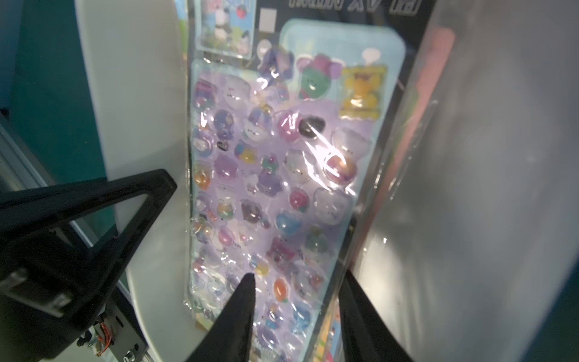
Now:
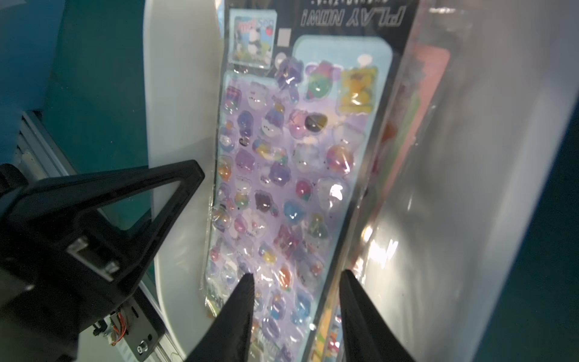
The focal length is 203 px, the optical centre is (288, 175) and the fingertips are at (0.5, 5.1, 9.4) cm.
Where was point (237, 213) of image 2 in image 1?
[221, 224]
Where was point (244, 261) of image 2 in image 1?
[233, 274]
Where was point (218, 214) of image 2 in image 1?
[199, 226]
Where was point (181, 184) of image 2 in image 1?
[148, 197]
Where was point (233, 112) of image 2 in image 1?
[207, 111]
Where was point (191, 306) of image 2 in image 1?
[176, 318]
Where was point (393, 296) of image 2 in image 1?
[388, 305]
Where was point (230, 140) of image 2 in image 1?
[206, 144]
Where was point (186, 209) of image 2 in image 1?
[158, 222]
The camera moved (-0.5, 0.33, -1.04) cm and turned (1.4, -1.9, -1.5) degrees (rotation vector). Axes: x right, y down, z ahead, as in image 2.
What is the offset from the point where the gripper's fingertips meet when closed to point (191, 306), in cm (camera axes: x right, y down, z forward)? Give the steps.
Same point in image 1: (176, 318)
Lens distortion: small
With the camera's turn undone = (176, 318) rotated by (-1.4, 1.9, 1.5) degrees = (179, 320)
Shift in y = 320 - 306 = 14 px
Pixels from centre = 320 - 175 = 145 px
Depth = (focal length × move down - pixels from centre × move ahead) / shift = (203 × 0.33 - 145 × (-1.04)) / 14 = (66.99 - (-150.8)) / 14 = 217.79 / 14 = 15.6 cm
Right of the camera ≈ -7.5 cm
Down from the camera ≈ 9.4 cm
Offset = (right, down, depth) - fingertips = (-7.5, 9.4, 15.6) - (0.5, 5.1, 9.4) = (-8.0, 4.3, 6.2) cm
Is that point where the fingertips would close? no
